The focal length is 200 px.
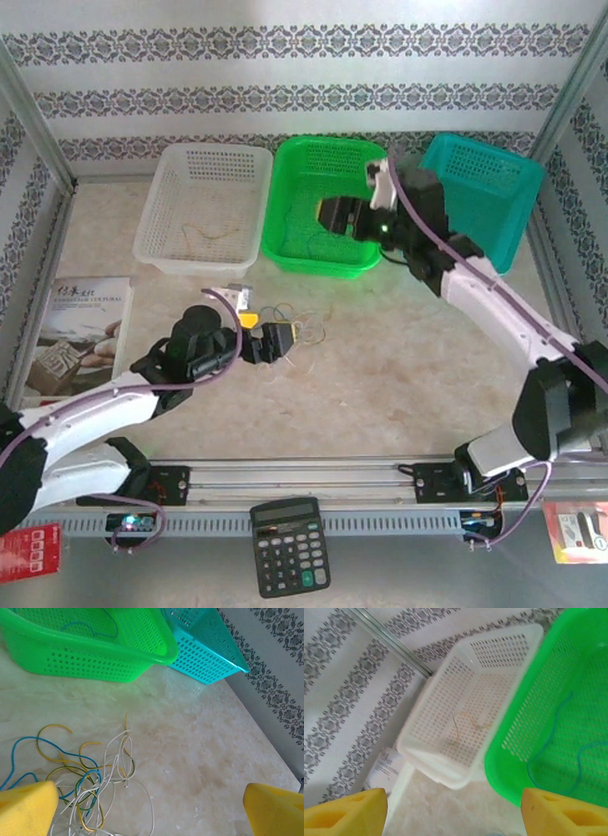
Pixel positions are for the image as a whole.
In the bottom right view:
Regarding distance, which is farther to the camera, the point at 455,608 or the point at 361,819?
the point at 455,608

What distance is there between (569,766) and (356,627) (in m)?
0.729

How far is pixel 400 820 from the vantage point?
51.2cm

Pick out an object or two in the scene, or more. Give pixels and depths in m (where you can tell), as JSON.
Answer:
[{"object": "white basket", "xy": [443, 769], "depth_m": 0.397}, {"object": "tan strand", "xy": [472, 723]}]

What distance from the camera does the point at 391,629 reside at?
0.693 m

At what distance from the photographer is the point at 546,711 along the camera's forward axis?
0.366m

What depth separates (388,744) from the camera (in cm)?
77.8

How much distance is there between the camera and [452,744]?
20.25 inches

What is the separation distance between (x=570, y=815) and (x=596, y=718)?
0.323m

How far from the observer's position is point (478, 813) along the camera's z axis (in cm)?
38.5

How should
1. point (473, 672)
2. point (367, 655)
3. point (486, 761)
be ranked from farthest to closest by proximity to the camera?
point (367, 655)
point (473, 672)
point (486, 761)

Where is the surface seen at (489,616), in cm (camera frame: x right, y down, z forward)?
(8.0, -25.2, 48.2)

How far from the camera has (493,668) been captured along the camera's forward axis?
54.8cm

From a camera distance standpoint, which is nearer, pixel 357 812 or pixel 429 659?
pixel 357 812

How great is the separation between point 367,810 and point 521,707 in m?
0.306

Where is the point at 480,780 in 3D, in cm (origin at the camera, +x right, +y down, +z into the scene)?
(4.9, 11.3, 39.2)

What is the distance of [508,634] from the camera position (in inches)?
17.21

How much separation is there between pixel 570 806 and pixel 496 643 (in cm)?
46.3
